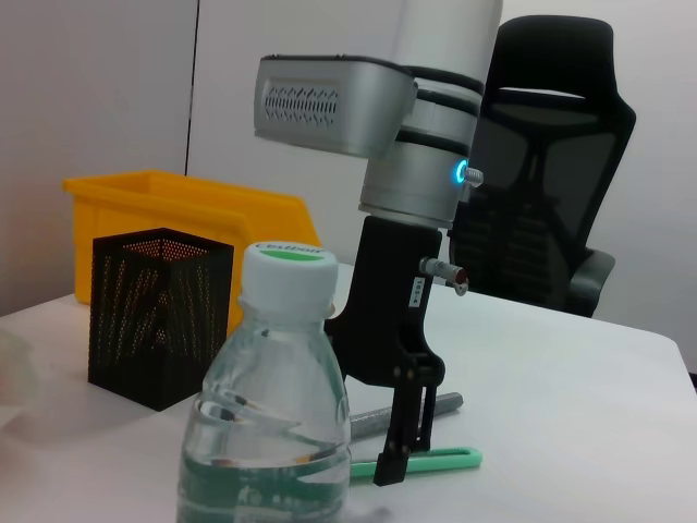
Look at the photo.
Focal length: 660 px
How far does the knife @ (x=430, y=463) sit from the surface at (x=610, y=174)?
142 centimeters
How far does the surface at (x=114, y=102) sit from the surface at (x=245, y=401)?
68 centimeters
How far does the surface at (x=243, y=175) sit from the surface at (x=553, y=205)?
102 centimeters
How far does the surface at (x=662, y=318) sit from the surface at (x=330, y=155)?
183 centimeters
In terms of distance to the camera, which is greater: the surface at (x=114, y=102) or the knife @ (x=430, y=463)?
the surface at (x=114, y=102)
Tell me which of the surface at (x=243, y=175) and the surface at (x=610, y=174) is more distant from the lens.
the surface at (x=610, y=174)
